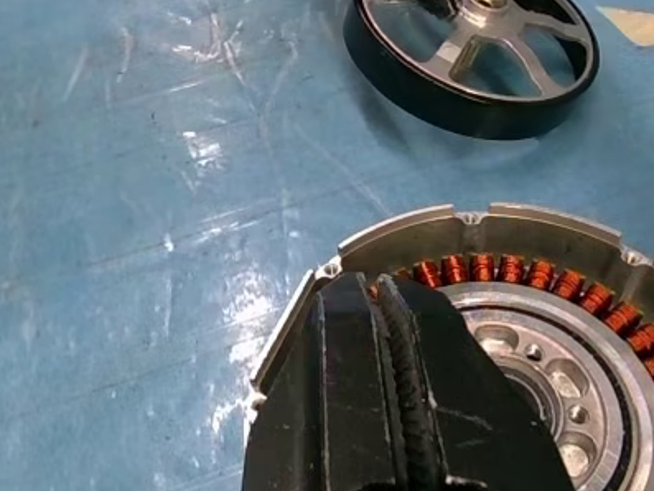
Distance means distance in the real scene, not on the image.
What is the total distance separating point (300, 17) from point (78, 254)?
13.9cm

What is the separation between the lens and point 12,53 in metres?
0.273

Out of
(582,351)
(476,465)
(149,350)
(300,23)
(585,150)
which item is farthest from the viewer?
(300,23)

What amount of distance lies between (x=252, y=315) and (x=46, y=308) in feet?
0.206

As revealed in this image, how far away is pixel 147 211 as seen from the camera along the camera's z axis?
20.9cm

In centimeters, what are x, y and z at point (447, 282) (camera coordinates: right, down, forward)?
(2.7, 0.8, 14.7)

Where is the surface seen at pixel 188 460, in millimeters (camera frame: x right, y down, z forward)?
(-34, 53, 158)

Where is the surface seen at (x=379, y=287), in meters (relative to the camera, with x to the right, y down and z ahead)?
(0.007, 0.006, 0.093)

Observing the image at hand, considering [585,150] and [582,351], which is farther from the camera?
[585,150]

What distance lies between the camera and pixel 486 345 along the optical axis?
0.447 ft

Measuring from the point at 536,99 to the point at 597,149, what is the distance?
0.107 ft

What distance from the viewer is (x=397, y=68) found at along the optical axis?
0.625 ft

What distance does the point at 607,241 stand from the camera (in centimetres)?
14.3

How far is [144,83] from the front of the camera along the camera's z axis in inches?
9.91

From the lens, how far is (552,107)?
19.9 cm

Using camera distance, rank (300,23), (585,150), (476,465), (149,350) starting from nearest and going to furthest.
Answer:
1. (476,465)
2. (149,350)
3. (585,150)
4. (300,23)

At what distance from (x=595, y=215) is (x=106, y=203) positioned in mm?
154

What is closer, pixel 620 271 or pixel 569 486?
pixel 569 486

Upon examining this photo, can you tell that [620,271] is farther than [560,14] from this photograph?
No

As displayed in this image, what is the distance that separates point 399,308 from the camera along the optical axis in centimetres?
8.3

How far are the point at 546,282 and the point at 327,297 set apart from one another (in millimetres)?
74

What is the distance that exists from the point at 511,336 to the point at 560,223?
0.100ft

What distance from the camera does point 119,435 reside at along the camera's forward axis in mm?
163
